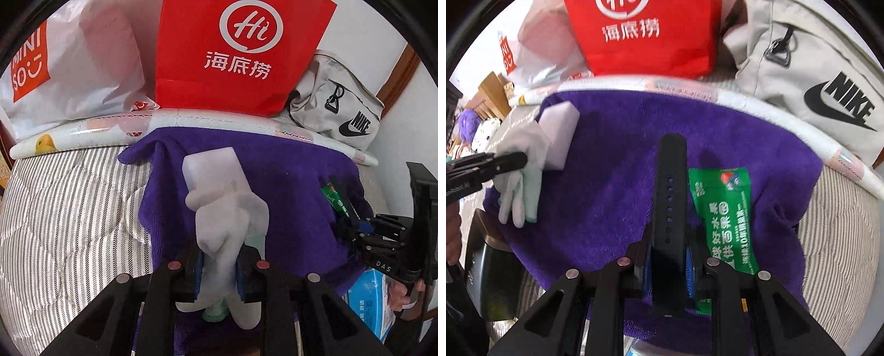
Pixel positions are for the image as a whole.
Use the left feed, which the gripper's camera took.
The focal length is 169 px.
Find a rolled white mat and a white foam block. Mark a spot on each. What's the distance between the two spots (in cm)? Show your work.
Rolled white mat: pixel (82, 134), depth ≈ 14.7 cm
White foam block: pixel (216, 172), depth ≈ 14.8 cm
Gap in the image plane ≈ 17.0 cm
Depth gap = 14.8 − 14.7 = 0.1 cm
Distance = √(gap in the image plane² + depth gap²) = √(17.0² + 0.1²) = 17.0 cm
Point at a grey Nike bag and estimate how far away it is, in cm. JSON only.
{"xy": [337, 107], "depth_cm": 23.8}
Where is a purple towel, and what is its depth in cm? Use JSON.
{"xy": [296, 170], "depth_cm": 22.9}
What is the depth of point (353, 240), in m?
0.156
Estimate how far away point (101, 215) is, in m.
0.143
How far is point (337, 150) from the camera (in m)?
0.257
